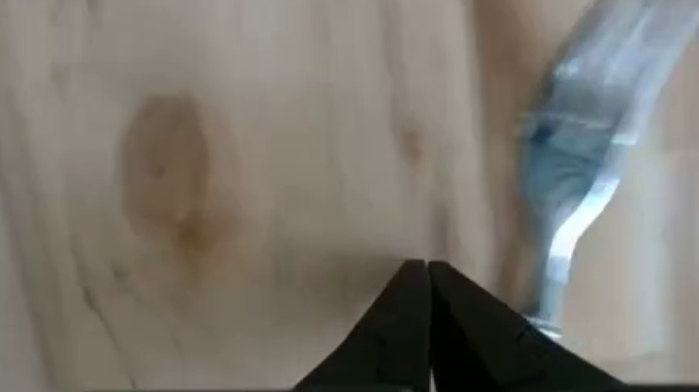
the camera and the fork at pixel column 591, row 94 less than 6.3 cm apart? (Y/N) N
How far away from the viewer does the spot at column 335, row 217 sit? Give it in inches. Along the camera's viewing axis, the spot at column 335, row 217 is 4.3 in out.
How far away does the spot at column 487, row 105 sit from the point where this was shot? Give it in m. In this image, the depth of the spot at column 487, row 105 is roughly 0.111 m.
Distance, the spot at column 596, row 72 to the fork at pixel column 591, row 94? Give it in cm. The distance from the spot at column 596, row 72 to the fork at pixel column 591, row 94 is 0.5 cm.
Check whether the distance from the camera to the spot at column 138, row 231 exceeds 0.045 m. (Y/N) Y
